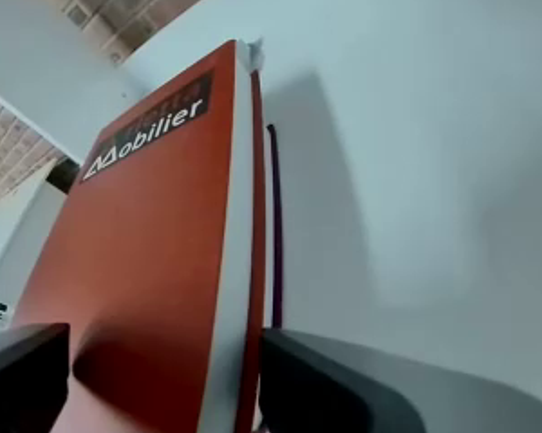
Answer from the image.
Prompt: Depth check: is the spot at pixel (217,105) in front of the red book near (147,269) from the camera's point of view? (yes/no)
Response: No.

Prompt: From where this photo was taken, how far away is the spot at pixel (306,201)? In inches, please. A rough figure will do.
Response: 7

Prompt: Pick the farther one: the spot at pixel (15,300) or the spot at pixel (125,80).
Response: spot at pixel (15,300)

